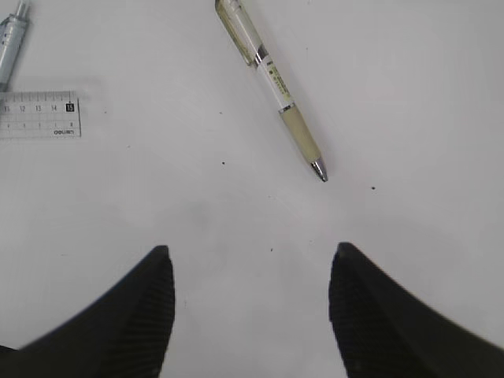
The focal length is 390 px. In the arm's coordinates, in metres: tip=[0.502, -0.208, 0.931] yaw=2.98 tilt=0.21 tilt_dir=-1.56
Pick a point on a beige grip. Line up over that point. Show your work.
Beige grip: pixel (293, 117)
Spot straight below the gripper: (253, 166)
Error right in the image ≈ 0.025 m
Error up in the image ≈ 0.032 m
Image right, in the arm's axes = (cos(yaw), sin(yaw)) = (cos(2.98), sin(2.98)) = (-0.987, 0.161)
Image up, in the arm's axes = (-sin(yaw), cos(yaw)) = (-0.161, -0.987)
Move = error right · image right + error up · image up = 0.025 · (-0.987, 0.161) + 0.032 · (-0.161, -0.987) = (-0.030, -0.028) m
Goal = tip + move = (0.502, -0.208) + (-0.030, -0.028) = (0.472, -0.236) m
Distance to move = √((-0.030)² + (-0.028)²) = 0.041 m
Lined up already (within 0.02 m)? 0.041 ≥ 0.02, so no
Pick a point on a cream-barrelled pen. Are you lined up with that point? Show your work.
Cream-barrelled pen: pixel (235, 19)
Spot straight below the gripper: (253, 166)
Error right in the image ≈ -0.011 m
Error up in the image ≈ 0.091 m
Image right, in the arm's axes = (cos(yaw), sin(yaw)) = (cos(2.98), sin(2.98)) = (-0.987, 0.161)
Image up, in the arm's axes = (-sin(yaw), cos(yaw)) = (-0.161, -0.987)
Move = error right · image right + error up · image up = -0.011 · (-0.987, 0.161) + 0.091 · (-0.161, -0.987) = (-0.004, -0.092) m
Goal = tip + move = (0.502, -0.208) + (-0.004, -0.092) = (0.498, -0.300) m
Distance to move = √((-0.004)² + (-0.092)²) = 0.092 m
Lined up (within 0.02 m)? 0.092 ≥ 0.02, so no
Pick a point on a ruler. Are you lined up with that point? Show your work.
Ruler: pixel (30, 114)
Spot straight below the gripper: (253, 166)
Error right in the image ≈ -0.139 m
Error up in the image ≈ 0.035 m
Image right, in the arm's axes = (cos(yaw), sin(yaw)) = (cos(2.98), sin(2.98)) = (-0.987, 0.161)
Image up, in the arm's axes = (-sin(yaw), cos(yaw)) = (-0.161, -0.987)
Move = error right · image right + error up · image up = -0.139 · (-0.987, 0.161) + 0.035 · (-0.161, -0.987) = (0.132, -0.057) m
Goal = tip + move = (0.502, -0.208) + (0.132, -0.057) = (0.634, -0.265) m
Distance to move = √(0.132² + (-0.057)²) = 0.144 m
Lined up (within 0.02 m)? 0.144 ≥ 0.02, so no
